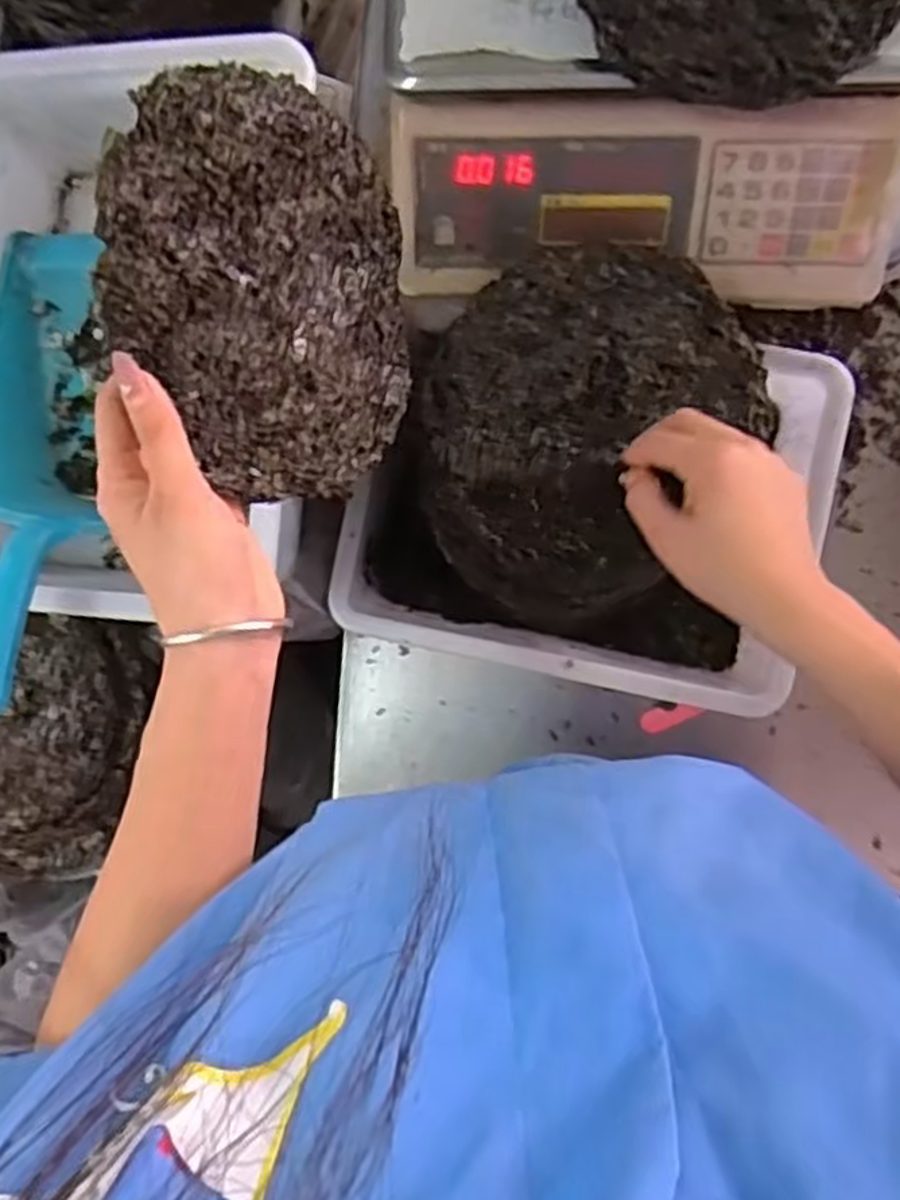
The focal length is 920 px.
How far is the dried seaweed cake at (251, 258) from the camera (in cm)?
45.5
